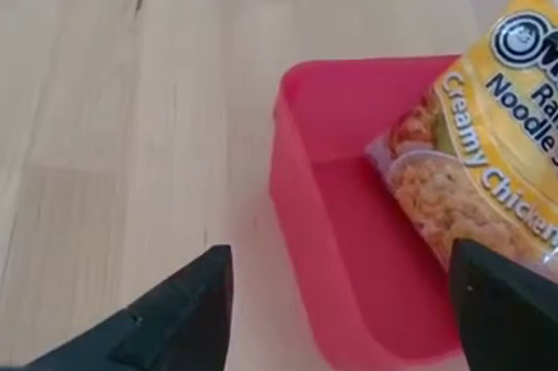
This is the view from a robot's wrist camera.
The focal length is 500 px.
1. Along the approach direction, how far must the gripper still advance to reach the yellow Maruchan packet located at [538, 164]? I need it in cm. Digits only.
9.4
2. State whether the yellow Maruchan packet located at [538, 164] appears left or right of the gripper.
right
